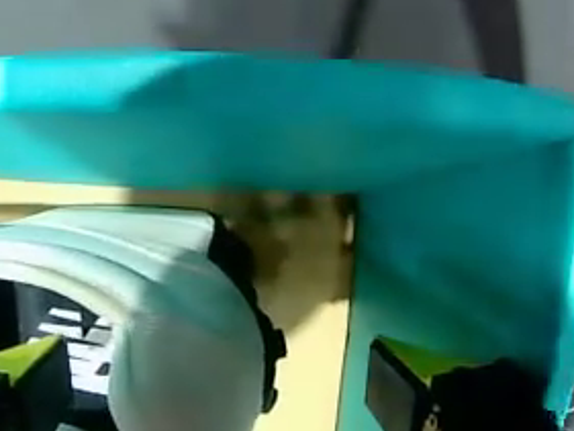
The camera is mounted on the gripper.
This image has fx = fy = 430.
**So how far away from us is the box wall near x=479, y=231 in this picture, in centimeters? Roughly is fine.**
I'd say 10 cm.

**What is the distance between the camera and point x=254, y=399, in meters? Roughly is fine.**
Its depth is about 0.10 m.

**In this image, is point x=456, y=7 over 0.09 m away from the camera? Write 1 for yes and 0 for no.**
1

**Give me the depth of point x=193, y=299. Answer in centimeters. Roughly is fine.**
The camera is 10 cm from point x=193, y=299.

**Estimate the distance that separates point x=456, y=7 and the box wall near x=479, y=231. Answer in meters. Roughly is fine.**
Estimated: 0.17 m.

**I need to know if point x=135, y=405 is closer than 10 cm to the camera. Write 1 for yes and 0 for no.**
1

